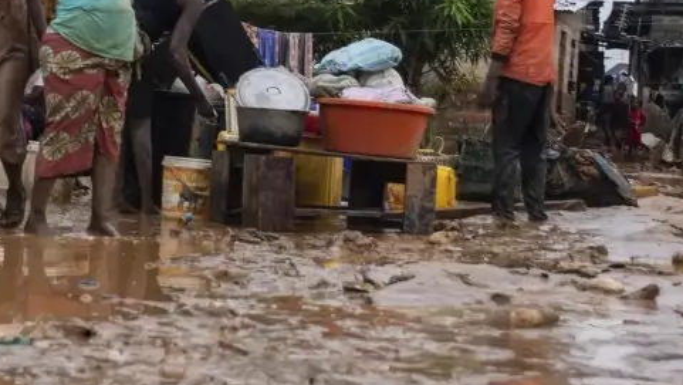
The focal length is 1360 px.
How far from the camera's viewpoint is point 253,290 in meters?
5.06

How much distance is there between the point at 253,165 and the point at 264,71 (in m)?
0.54

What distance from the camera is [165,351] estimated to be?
3692 millimetres

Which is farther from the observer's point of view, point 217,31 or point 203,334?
point 217,31

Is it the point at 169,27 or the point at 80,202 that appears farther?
the point at 80,202

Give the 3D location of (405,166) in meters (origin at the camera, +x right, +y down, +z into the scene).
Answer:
(0.36, -0.15, 7.88)

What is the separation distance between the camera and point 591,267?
6.16m

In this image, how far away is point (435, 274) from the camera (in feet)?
18.2

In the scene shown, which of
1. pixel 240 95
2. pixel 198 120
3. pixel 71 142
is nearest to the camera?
pixel 71 142

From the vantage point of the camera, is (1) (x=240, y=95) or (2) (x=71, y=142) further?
(1) (x=240, y=95)

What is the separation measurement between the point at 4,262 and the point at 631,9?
109 feet

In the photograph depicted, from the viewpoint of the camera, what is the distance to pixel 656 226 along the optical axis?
29.2ft

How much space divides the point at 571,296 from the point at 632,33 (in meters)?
33.8

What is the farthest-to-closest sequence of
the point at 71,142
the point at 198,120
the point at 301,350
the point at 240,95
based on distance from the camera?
1. the point at 198,120
2. the point at 240,95
3. the point at 71,142
4. the point at 301,350

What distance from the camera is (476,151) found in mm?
10383

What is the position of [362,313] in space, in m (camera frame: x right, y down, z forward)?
(0.07, 0.40, 4.62)

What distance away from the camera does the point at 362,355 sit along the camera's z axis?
12.5 ft

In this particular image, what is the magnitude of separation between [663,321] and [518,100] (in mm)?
3890

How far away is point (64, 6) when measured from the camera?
21.2 ft

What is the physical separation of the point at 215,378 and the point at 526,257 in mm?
3483

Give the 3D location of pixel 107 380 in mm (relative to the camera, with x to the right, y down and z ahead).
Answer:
(-568, 454, 3283)

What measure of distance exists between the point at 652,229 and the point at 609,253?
5.50 feet

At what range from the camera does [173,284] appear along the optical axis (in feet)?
16.7
